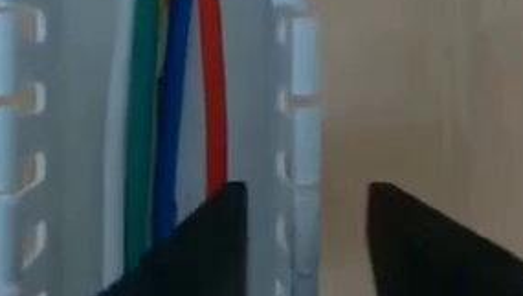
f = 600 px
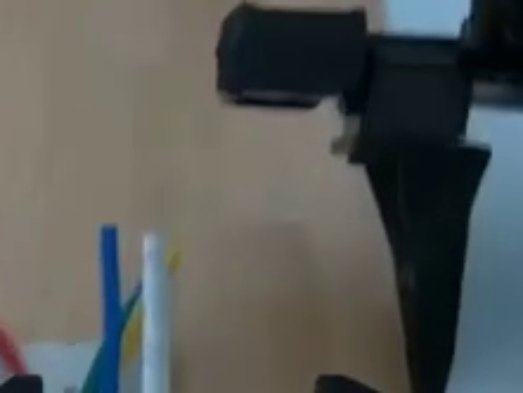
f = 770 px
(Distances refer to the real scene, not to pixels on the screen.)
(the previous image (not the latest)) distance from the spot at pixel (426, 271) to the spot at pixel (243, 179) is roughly six centimetres
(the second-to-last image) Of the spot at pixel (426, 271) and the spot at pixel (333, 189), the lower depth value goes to the spot at pixel (426, 271).
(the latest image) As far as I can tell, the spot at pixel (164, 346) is twenty-one centimetres from the camera.
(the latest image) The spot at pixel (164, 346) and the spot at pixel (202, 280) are three centimetres apart.
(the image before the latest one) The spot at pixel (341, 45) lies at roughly fourteen centimetres from the camera.
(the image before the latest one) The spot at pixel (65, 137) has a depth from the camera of thirteen centimetres.
